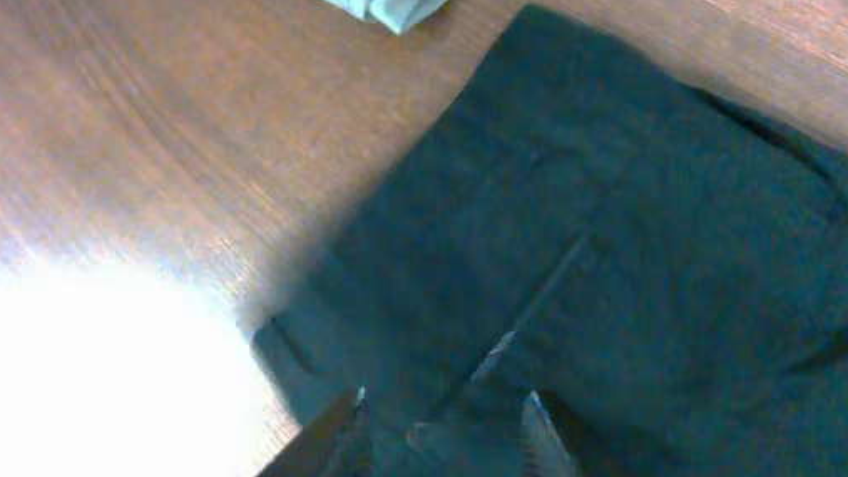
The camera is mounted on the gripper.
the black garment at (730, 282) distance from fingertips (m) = 0.218
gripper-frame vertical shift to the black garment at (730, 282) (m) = down: 0.067
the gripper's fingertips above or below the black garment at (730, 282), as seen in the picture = below
